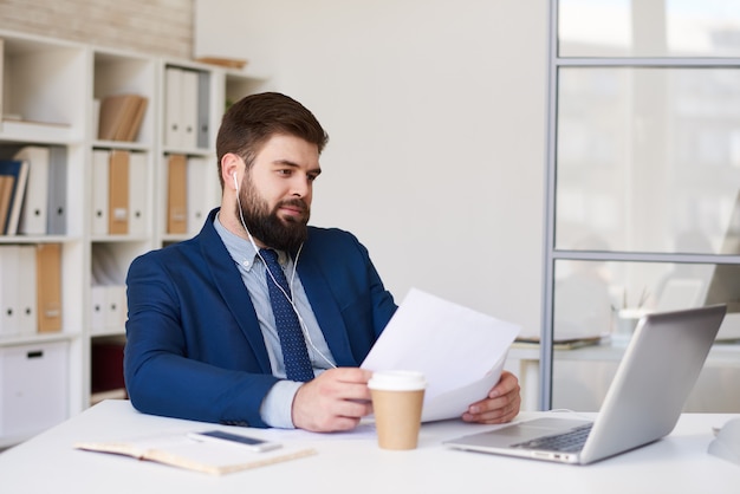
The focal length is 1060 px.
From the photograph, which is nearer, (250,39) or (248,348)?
(248,348)

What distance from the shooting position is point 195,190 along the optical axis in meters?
4.96

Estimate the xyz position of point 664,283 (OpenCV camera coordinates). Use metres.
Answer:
(0.97, 0.12, 3.47)

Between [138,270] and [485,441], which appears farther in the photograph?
[138,270]

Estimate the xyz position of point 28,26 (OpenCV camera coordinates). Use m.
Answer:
(-1.49, -0.97, 4.64)

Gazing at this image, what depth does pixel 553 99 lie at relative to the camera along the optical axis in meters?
3.52

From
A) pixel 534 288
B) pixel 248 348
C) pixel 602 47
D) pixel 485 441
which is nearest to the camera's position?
pixel 485 441

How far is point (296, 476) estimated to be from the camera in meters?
1.31

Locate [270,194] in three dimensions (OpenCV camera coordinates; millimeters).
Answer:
(-207, -109, 2193)

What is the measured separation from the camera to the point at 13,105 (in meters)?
4.60

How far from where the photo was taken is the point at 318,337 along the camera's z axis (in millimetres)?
2203

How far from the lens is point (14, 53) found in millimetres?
4547

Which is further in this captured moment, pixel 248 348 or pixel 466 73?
pixel 466 73

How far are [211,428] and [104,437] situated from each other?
161 millimetres

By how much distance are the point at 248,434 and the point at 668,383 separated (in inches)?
24.3

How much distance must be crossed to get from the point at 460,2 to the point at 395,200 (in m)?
0.92

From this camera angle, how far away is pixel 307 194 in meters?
2.22

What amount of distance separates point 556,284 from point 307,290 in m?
1.52

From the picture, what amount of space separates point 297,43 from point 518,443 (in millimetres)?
3862

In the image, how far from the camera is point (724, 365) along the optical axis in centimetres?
340

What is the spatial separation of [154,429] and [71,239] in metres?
2.87

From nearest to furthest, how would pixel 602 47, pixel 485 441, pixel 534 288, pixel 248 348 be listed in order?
pixel 485 441, pixel 248 348, pixel 602 47, pixel 534 288

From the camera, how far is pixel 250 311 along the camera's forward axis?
79.9 inches
